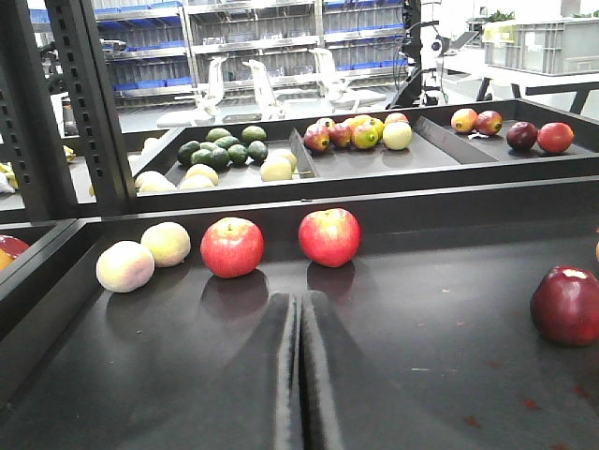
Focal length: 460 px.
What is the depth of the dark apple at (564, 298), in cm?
49.5
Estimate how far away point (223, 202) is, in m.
0.930
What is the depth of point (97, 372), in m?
0.547
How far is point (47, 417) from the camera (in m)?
0.486
